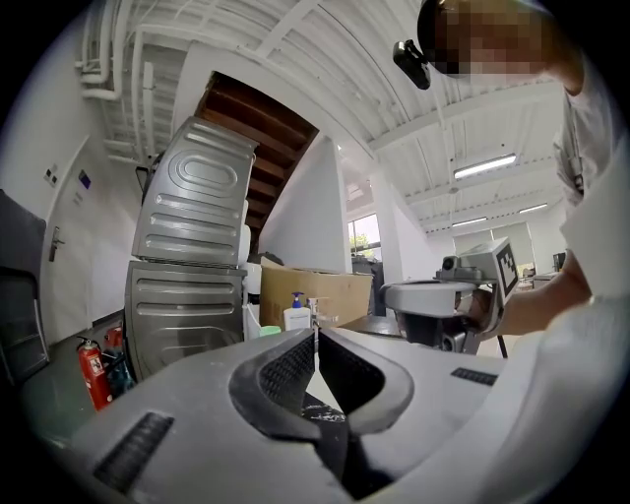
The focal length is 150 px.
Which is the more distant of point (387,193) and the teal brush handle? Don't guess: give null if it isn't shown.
null
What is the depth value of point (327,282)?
0.68 m
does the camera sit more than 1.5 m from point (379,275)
Yep
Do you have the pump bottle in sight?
Yep
